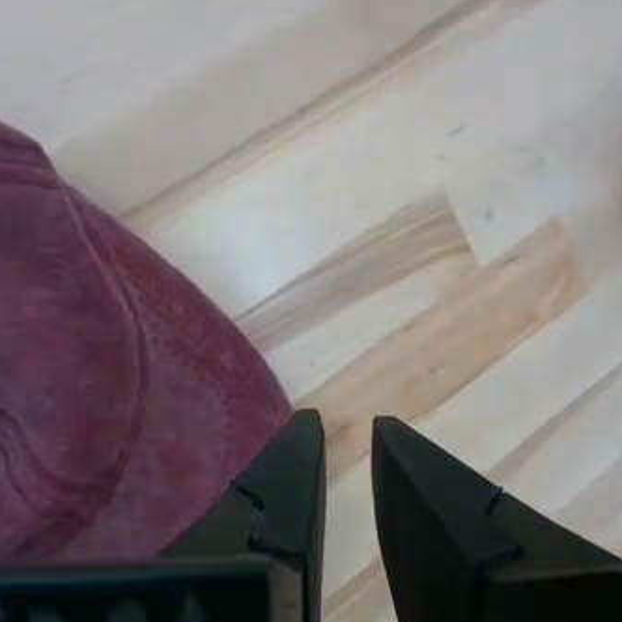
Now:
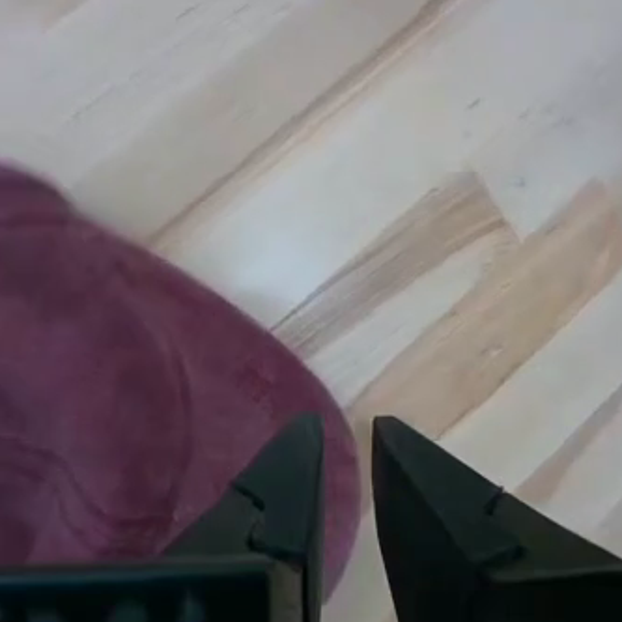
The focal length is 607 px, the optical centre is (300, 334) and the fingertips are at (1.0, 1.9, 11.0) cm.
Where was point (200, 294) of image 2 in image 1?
[171, 276]
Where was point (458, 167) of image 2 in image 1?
[432, 188]
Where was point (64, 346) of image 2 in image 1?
[32, 308]
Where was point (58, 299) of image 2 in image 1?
[32, 261]
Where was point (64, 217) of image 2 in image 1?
[48, 181]
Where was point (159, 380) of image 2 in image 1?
[121, 353]
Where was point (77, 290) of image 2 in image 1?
[52, 255]
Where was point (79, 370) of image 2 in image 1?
[43, 334]
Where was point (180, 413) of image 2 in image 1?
[136, 389]
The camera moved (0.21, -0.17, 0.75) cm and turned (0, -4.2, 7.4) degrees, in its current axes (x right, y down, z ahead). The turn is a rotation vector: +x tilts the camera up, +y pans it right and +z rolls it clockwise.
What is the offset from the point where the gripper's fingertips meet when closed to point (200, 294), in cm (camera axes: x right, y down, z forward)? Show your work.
Same point in image 1: (171, 276)
Lens distortion: small, but there's too little parallax to triangulate reliably
Depth by eye ≈ 21.8 cm
Right of the camera = (x - centre x) · depth / focal length = (200 - 300) · 21.8 / 607 = -3.6 cm
Down from the camera = (y - centre y) · depth / focal length = (294 - 334) · 21.8 / 607 = -1.4 cm
Offset = (right, down, depth) - fingertips = (-3.6, -1.4, 21.8) - (1.0, 1.9, 11.0) = (-4.6, -3.3, 10.8) cm
If I closed now, would that point be between the fingertips? no
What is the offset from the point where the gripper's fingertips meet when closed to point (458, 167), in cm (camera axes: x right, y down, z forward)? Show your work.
Same point in image 1: (432, 188)
Lens distortion: small
With the camera's turn undone = (432, 188) rotated by (0, 4.2, -7.4) degrees = (459, 166)
Shift in x = 459 - 458 = 1 px, too small to triangulate
Depth by eye ≈ 26.1 cm
Right of the camera = (x - centre x) · depth / focal length = (458 - 300) · 26.1 / 607 = 6.8 cm
Down from the camera = (y - centre y) · depth / focal length = (167 - 334) · 26.1 / 607 = -7.2 cm
Offset = (right, down, depth) - fingertips = (6.8, -7.2, 26.1) - (1.0, 1.9, 11.0) = (5.8, -9.1, 15.1) cm
If I closed now, would that point be between the fingertips? no
